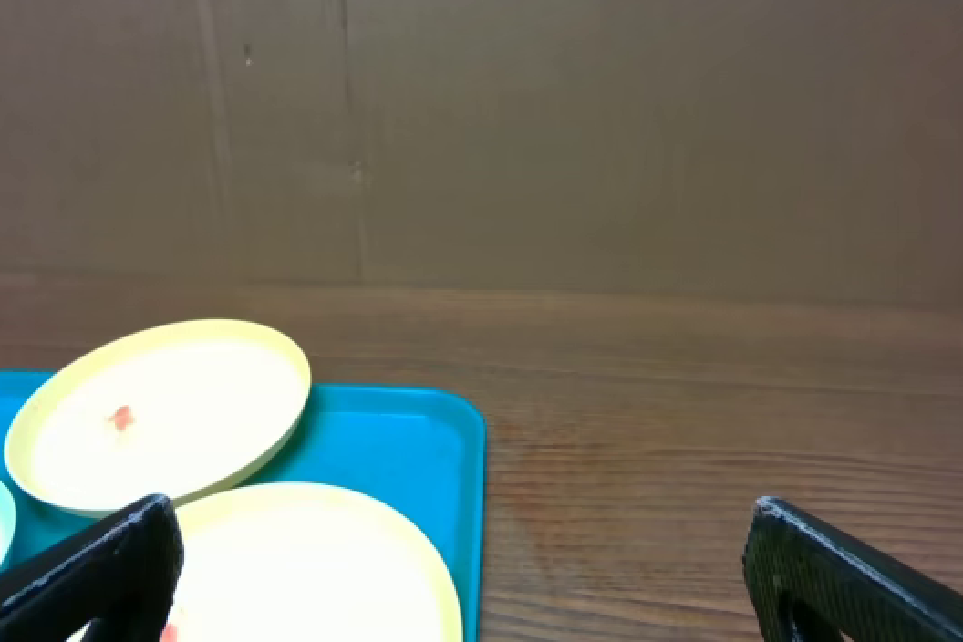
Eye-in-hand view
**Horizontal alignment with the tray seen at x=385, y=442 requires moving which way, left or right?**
That's left.

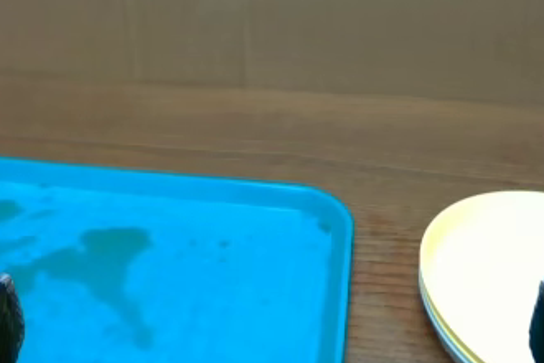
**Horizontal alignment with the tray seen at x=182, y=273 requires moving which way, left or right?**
That's left.

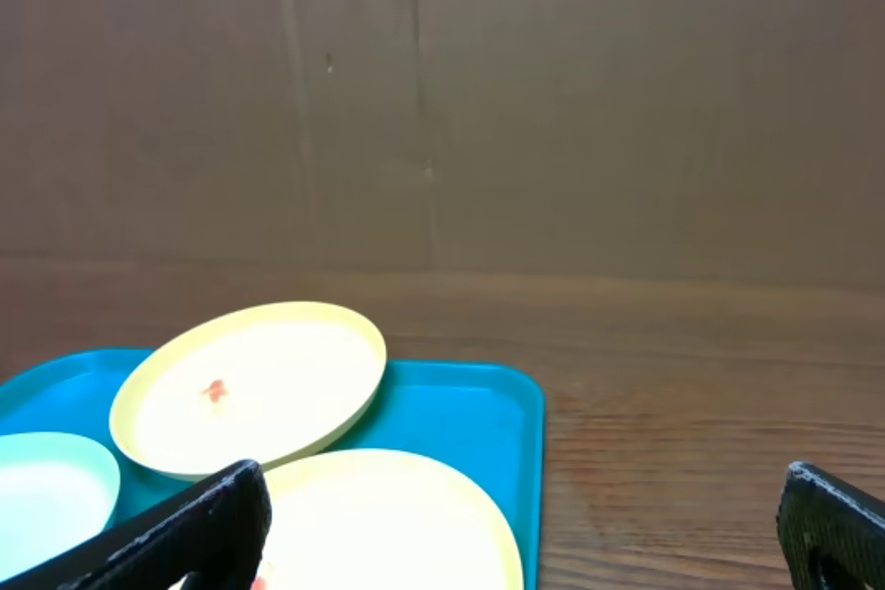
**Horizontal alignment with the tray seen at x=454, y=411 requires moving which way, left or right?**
That's left.

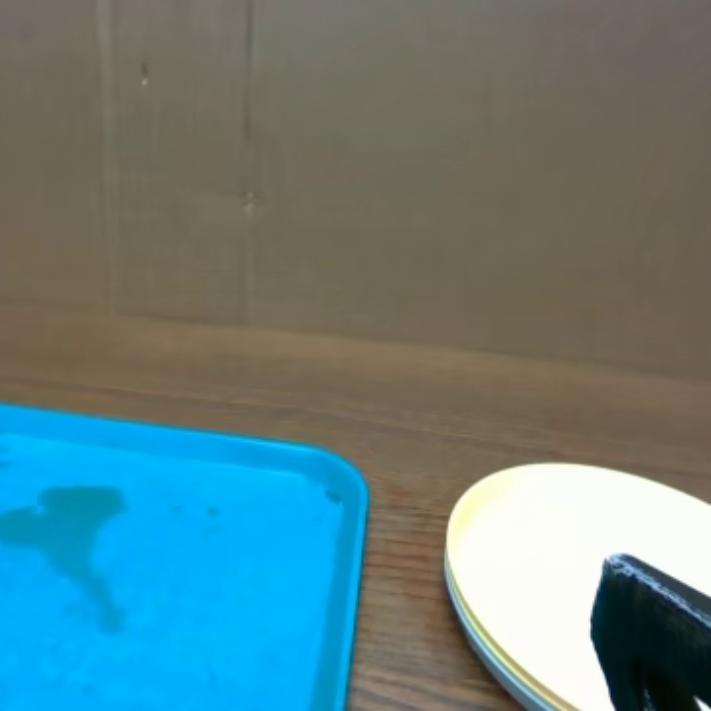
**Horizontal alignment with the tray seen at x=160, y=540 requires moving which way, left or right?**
That's left.

